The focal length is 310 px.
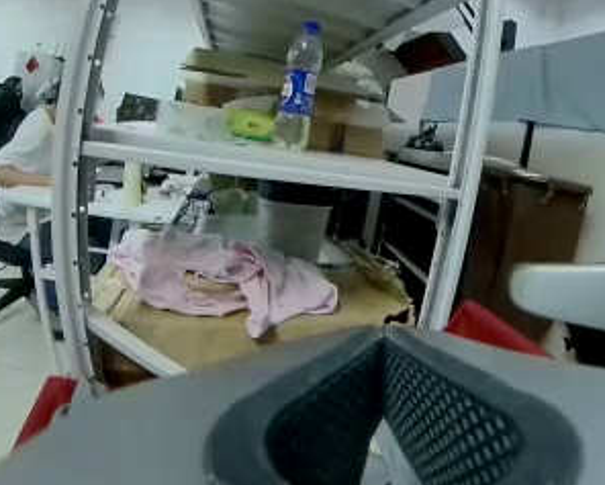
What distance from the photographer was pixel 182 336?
0.52m

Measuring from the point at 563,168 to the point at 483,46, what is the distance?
1217 mm

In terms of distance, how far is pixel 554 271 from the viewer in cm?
11.3

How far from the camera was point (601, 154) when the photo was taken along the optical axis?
938mm

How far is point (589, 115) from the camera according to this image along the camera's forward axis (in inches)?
37.99

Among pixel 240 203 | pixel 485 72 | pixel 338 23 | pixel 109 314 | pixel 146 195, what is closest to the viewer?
pixel 485 72

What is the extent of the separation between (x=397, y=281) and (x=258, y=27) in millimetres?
1085

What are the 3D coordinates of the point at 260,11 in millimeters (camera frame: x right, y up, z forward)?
(-184, 768, 883)

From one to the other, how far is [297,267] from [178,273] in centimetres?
24.3

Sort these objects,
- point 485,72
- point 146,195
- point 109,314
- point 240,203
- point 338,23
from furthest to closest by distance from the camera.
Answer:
1. point 240,203
2. point 146,195
3. point 338,23
4. point 109,314
5. point 485,72

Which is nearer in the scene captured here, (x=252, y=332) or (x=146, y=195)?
(x=252, y=332)

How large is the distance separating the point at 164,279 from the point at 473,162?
1.946ft

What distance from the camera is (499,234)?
100.6 centimetres

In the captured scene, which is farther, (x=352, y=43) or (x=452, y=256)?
(x=352, y=43)

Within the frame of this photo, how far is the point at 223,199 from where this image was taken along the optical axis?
1.70 m

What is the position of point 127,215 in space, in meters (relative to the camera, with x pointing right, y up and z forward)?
(-0.579, 0.067, 1.007)

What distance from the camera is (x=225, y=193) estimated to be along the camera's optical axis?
172.4 cm

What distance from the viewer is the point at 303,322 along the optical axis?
569mm

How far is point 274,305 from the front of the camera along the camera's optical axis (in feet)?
1.90

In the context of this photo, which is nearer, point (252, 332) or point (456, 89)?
point (252, 332)

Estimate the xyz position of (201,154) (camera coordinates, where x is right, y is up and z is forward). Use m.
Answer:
(-0.138, 0.112, 0.405)

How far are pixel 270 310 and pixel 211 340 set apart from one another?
0.11 meters

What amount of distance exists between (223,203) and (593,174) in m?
1.89
